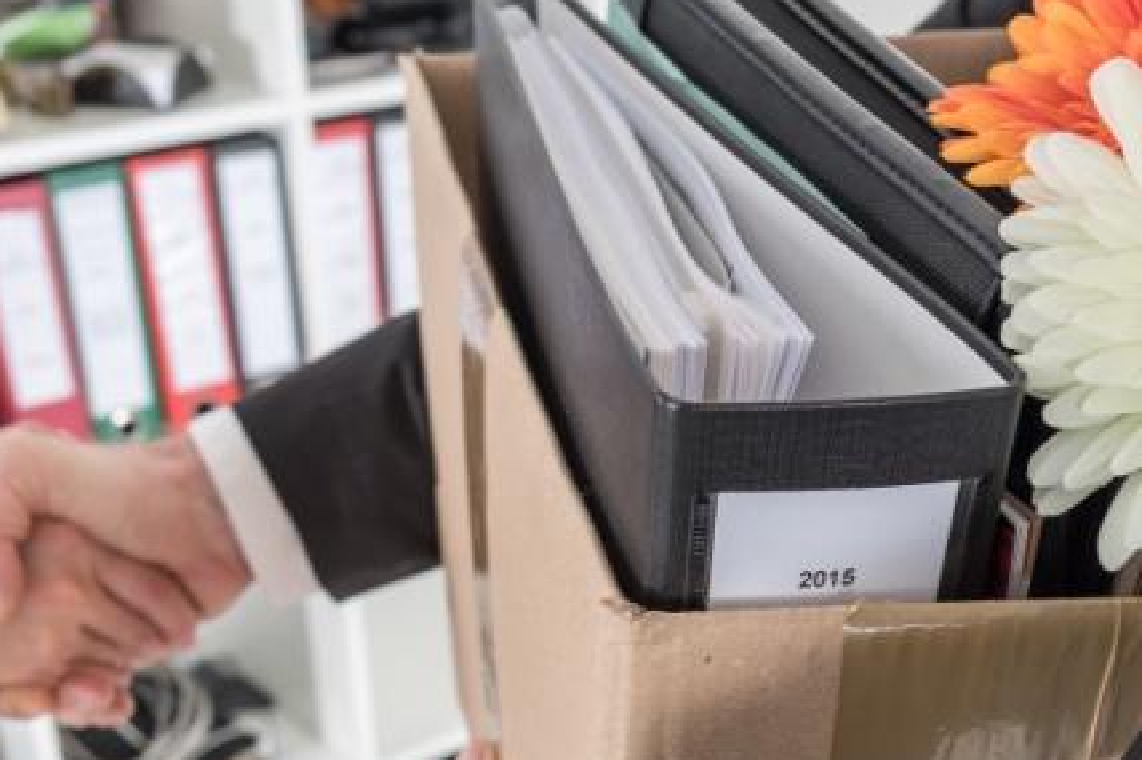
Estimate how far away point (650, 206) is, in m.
0.485
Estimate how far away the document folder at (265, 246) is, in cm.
157.2
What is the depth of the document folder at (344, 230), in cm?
162.6
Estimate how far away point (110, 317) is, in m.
1.500
